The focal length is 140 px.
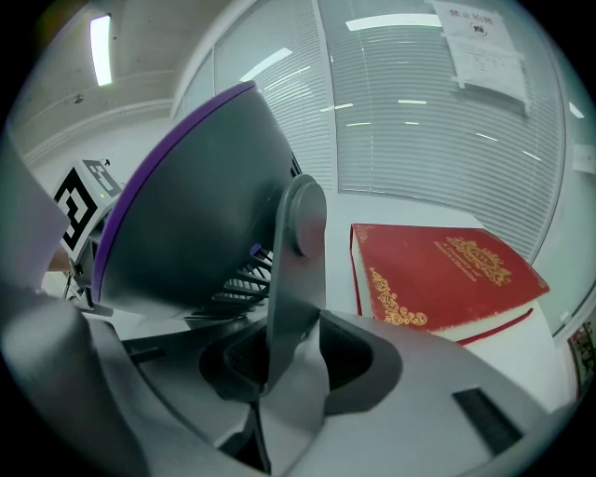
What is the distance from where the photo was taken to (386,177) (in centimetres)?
52.3

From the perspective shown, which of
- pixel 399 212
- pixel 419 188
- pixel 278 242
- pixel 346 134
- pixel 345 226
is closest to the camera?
pixel 278 242

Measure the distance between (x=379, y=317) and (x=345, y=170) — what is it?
0.686m

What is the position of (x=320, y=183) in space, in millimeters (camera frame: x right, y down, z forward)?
(110, -316, 706)

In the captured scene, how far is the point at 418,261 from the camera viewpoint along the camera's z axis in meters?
0.114

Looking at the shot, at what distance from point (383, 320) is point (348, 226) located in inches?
10.03

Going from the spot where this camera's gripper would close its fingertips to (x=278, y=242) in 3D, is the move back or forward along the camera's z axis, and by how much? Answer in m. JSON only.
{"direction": "back", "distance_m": 0.034}

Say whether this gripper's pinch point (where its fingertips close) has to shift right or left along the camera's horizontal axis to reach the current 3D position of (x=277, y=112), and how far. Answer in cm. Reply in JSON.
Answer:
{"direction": "left", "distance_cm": 12.0}

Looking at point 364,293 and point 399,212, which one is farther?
point 399,212

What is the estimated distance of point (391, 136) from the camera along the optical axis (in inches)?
16.95

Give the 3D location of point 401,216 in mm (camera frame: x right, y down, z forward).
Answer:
(284, -73, 340)

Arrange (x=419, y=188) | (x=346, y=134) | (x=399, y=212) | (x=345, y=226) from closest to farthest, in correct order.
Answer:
(x=345, y=226) < (x=399, y=212) < (x=419, y=188) < (x=346, y=134)

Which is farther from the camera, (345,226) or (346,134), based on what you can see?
(346,134)

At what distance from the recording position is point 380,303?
0.273 ft

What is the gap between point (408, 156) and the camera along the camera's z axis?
1.413 feet

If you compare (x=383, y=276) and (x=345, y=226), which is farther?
(x=345, y=226)

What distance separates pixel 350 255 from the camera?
0.696 feet

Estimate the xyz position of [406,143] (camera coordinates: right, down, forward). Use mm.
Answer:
(423, -393, 411)

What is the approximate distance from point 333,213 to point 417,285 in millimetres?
323

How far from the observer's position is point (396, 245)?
14.2cm

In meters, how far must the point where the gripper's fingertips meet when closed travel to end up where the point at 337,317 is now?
0.038

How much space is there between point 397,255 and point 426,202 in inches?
22.68

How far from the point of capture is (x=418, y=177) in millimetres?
442

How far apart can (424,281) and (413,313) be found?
1.47 inches

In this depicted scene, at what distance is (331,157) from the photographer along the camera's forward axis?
605 millimetres

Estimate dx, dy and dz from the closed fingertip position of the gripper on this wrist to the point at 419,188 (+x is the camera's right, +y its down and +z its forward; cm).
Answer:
(50.1, -27.7, 35.1)
